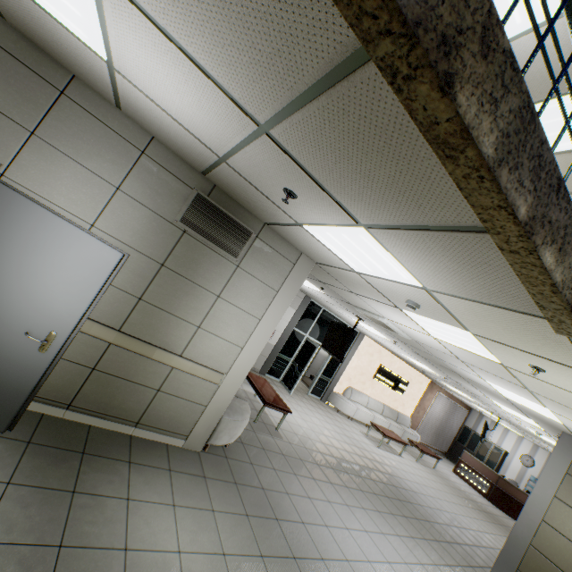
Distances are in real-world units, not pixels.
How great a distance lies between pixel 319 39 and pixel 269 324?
3.62 m

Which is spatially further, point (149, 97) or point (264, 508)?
point (264, 508)

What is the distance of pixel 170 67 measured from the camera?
1.69 meters

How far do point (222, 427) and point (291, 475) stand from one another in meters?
1.80

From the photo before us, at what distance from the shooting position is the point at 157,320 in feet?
11.8

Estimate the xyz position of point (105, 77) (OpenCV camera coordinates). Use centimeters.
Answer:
(-152, -175, 240)

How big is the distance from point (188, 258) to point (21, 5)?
238 centimetres

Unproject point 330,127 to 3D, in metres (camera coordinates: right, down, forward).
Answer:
(0.21, -0.76, 1.38)

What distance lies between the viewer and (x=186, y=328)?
149 inches

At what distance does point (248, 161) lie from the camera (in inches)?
91.1

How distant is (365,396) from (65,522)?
12.1 m

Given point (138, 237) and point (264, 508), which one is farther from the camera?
point (264, 508)

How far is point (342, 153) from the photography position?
1510 millimetres

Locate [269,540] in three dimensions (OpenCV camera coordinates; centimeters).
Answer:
(-20, 303, 341)

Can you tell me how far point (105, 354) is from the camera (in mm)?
3420

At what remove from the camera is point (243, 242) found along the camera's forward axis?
3867 mm

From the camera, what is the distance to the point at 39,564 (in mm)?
2016

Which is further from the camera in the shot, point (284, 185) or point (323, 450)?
point (323, 450)

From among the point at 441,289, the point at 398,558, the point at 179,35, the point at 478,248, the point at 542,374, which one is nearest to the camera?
the point at 179,35

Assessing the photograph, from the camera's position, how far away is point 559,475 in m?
5.49

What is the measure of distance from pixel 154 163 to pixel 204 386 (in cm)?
296

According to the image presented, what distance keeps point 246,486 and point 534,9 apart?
6928 mm

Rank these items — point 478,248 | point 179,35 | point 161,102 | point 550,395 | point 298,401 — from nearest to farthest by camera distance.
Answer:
point 179,35 < point 478,248 < point 161,102 < point 550,395 < point 298,401
